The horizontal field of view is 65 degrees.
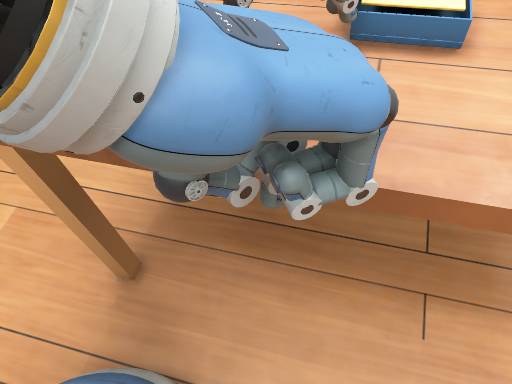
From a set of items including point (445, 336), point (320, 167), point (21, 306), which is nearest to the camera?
point (320, 167)

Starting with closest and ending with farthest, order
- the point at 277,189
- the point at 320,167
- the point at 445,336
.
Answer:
1. the point at 277,189
2. the point at 320,167
3. the point at 445,336

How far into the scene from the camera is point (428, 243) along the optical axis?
3.993ft

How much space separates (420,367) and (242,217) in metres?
0.67

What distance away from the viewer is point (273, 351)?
108.2 centimetres

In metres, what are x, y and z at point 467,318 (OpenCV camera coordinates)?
(0.576, 0.345, 1.085)

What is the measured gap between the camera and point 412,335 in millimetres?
1073

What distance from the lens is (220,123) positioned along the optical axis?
14.8 cm

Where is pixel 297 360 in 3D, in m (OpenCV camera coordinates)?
(0.111, 0.450, 1.064)

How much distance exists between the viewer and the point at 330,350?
1.07 m

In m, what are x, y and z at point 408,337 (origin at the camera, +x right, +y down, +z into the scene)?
(0.410, 0.392, 1.071)

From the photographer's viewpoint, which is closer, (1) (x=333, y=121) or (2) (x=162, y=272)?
(1) (x=333, y=121)

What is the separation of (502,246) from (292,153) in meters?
1.14

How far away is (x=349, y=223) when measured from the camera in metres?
1.28

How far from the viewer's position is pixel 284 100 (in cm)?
17.6

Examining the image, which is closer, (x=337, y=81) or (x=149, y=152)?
(x=149, y=152)

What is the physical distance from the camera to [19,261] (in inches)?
51.56

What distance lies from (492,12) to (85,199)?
88.2 cm

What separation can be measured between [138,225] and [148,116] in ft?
4.16

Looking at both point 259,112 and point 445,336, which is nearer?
point 259,112

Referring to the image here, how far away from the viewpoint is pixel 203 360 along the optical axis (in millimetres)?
1085

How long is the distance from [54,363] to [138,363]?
0.24 m

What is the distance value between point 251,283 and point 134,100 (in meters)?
1.11
